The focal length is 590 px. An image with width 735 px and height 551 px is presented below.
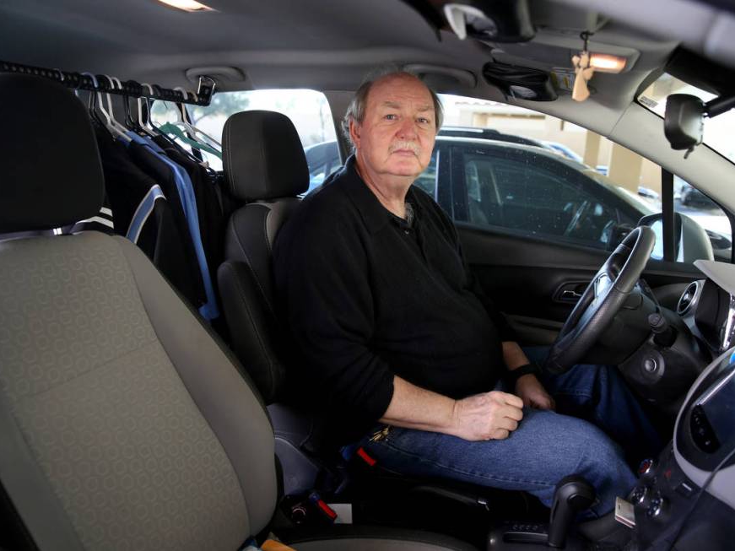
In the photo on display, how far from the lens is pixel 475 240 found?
8.21ft

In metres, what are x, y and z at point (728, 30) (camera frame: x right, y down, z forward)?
(0.39, -0.26, 0.64)

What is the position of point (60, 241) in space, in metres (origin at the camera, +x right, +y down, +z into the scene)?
(-0.53, -0.06, 1.03)

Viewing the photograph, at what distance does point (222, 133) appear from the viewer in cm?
187

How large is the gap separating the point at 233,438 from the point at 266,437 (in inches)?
3.3

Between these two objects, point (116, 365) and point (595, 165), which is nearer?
point (116, 365)

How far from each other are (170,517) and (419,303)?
814 millimetres

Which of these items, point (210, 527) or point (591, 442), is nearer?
point (210, 527)

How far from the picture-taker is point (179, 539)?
3.38 feet

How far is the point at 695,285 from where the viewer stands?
62.2 inches

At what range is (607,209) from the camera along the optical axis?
2.38m

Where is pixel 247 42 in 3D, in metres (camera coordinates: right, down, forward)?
(-0.41, -0.79, 2.03)

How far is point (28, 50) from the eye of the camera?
203 cm

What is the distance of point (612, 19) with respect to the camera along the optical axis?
2.53ft

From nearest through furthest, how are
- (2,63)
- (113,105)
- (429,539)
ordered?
1. (429,539)
2. (2,63)
3. (113,105)

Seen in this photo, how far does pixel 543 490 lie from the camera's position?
1401mm

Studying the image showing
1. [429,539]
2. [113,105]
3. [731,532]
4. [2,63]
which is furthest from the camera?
[113,105]

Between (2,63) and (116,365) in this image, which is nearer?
(116,365)

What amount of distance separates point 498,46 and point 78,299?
44.8 inches

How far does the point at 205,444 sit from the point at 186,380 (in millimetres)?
125

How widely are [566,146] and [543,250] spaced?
2.91ft

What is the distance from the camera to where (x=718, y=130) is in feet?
5.17

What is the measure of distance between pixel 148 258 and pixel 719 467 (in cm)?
106
